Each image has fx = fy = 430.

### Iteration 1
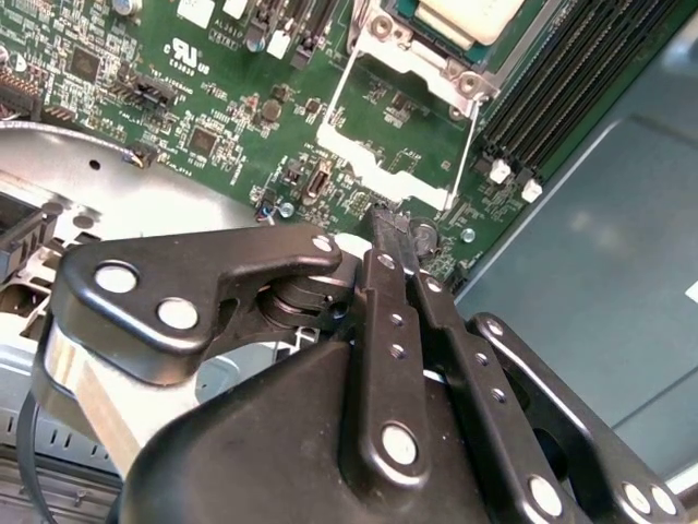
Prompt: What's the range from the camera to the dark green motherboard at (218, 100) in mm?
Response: 200mm.

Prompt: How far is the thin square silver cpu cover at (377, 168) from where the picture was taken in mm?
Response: 165mm.

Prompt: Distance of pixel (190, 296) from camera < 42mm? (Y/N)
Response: N.


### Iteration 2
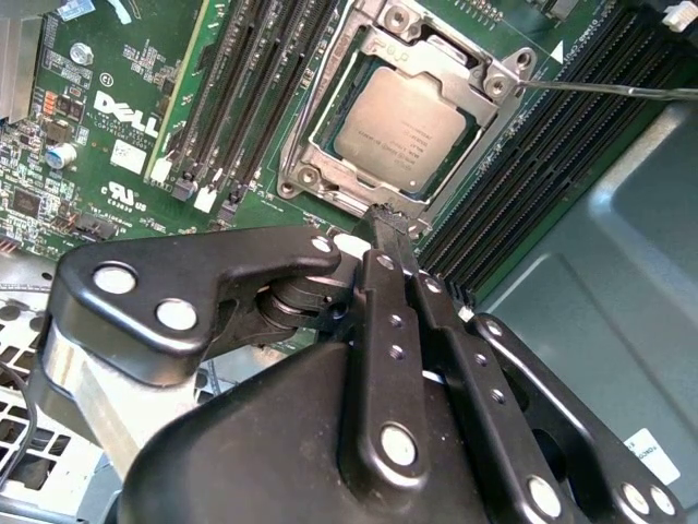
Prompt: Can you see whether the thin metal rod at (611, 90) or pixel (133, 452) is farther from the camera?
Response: The thin metal rod at (611, 90).


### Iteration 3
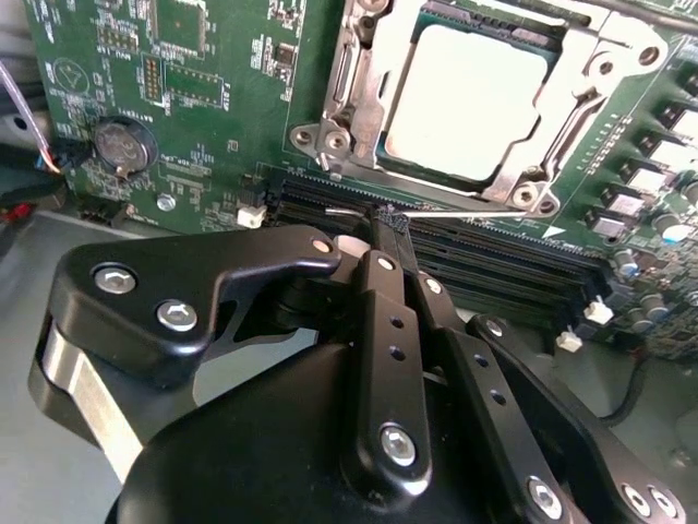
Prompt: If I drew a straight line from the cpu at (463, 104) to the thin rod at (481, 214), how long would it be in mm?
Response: 45mm.


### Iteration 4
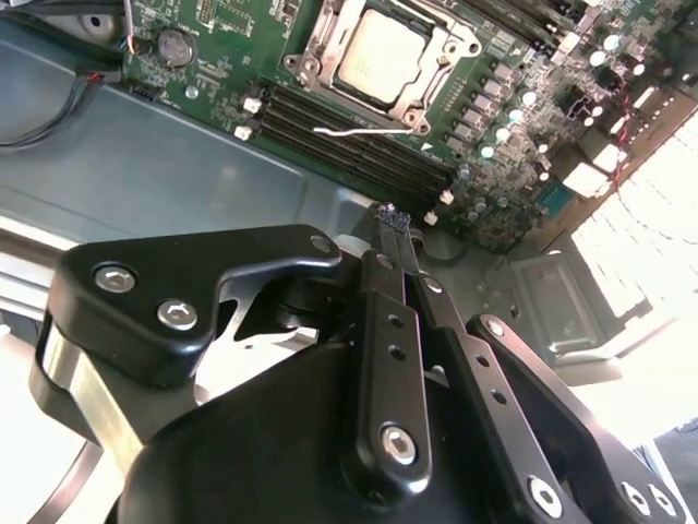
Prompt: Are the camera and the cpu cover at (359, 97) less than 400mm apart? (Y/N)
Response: Y.

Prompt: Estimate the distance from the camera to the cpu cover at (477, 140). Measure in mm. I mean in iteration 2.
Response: 181mm.

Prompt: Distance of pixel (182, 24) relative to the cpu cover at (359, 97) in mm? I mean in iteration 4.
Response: 114mm.

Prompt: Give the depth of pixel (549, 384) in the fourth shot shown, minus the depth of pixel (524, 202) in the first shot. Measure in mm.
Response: -131mm.

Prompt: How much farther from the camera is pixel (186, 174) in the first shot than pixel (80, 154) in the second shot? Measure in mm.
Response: 35mm.

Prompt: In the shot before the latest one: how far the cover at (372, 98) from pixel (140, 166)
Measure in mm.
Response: 94mm.

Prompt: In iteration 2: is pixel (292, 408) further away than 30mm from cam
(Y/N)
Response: Y.

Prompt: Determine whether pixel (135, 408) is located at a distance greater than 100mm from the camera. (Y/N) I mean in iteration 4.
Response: N.

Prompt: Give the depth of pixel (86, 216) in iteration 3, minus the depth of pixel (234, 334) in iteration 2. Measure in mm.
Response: 86mm.

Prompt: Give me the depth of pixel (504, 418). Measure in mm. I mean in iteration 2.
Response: 79mm.

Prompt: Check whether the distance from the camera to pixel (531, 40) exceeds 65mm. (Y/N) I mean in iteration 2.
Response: Y.

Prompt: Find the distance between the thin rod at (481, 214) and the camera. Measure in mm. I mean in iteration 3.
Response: 163mm.

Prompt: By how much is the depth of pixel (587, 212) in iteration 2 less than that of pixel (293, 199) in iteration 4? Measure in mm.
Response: 90mm.

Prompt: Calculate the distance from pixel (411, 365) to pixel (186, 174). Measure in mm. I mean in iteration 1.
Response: 179mm.

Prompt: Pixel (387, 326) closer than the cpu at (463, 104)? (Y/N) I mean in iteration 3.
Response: Y.

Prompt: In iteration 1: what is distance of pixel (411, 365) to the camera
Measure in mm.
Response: 82mm.

